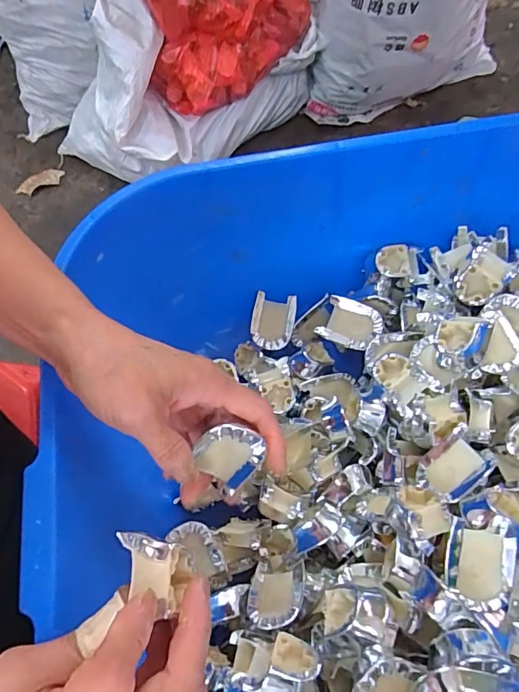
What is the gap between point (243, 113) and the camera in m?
1.114

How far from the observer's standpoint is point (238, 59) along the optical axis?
99.9 centimetres

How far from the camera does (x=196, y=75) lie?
980mm

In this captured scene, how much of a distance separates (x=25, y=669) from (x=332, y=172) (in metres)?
0.372

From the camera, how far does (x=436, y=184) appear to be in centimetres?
41.6

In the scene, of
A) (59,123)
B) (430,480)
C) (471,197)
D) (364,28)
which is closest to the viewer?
(430,480)

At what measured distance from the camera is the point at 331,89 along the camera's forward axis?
1.145 m

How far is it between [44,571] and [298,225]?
1.069 ft

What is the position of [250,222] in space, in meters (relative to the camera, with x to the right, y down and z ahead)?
(-0.008, -0.109, 0.418)

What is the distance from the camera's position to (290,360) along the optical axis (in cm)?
44.6

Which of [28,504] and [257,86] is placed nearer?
[28,504]

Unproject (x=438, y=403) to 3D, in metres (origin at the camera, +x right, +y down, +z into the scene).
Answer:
(0.135, 0.043, 0.360)

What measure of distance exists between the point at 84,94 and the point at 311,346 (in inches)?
39.42

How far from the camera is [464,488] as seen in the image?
1.093ft

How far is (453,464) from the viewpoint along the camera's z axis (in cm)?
34.5

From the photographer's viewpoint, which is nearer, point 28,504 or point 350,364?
point 28,504

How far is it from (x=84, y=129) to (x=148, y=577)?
3.739 feet

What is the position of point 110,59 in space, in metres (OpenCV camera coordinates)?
(-0.298, -0.574, 0.937)

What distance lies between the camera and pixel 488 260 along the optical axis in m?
0.379

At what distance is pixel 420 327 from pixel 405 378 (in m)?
0.061

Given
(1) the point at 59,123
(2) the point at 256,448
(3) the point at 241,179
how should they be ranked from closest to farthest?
(2) the point at 256,448 → (3) the point at 241,179 → (1) the point at 59,123

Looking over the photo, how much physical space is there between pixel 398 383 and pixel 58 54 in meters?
1.137

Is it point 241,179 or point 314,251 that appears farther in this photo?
point 314,251
